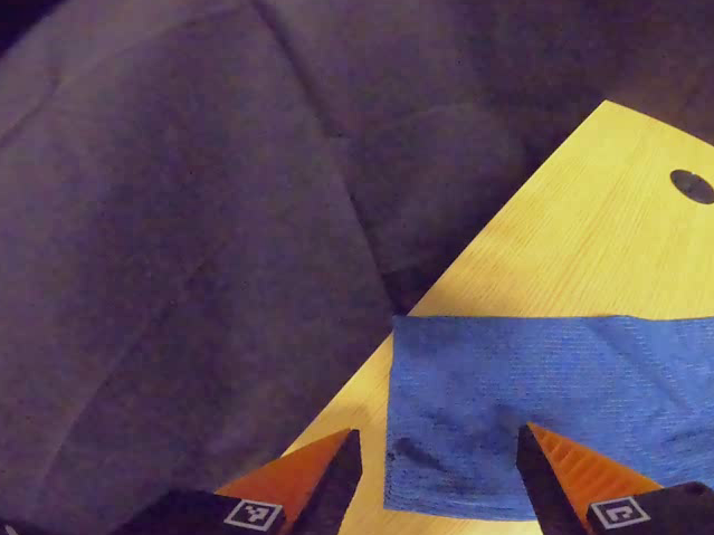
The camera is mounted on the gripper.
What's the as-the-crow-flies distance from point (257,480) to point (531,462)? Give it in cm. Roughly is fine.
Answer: 10
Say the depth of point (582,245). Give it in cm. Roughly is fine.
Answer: 24
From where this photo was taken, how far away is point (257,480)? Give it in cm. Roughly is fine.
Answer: 10
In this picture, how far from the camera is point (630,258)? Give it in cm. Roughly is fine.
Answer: 22
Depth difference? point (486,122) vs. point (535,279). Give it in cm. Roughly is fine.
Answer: 22
